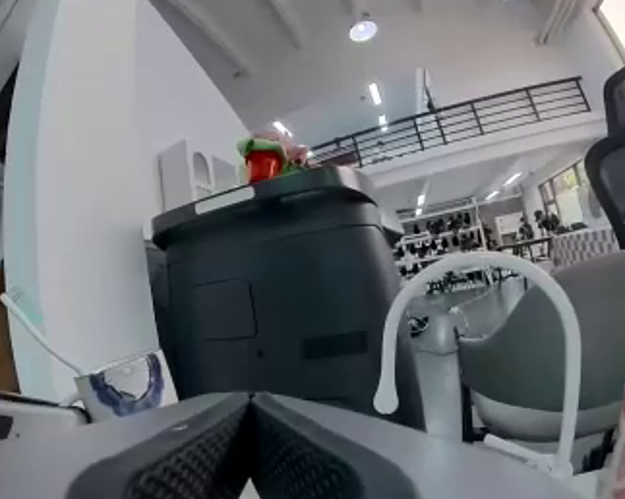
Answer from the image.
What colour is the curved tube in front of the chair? White
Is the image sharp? No, it looks somewhat soft and smeared, especially in fine details.
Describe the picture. A wide-angle view from behind dark gripper fingers shows a large dark bin-like object, a curved white tube and a grey chair in a high-ceilinged room with a railed upper level.
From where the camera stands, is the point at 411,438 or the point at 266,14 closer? The point at 411,438.
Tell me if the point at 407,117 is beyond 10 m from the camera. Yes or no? No.
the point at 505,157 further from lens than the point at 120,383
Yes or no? Yes.
